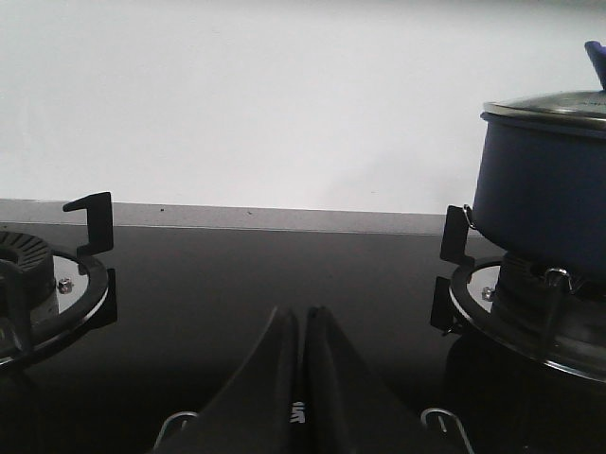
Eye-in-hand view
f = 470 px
**Question:** How far are you from the pot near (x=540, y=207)? Measure from the fingertips. [cm]
**Answer:** 22.2

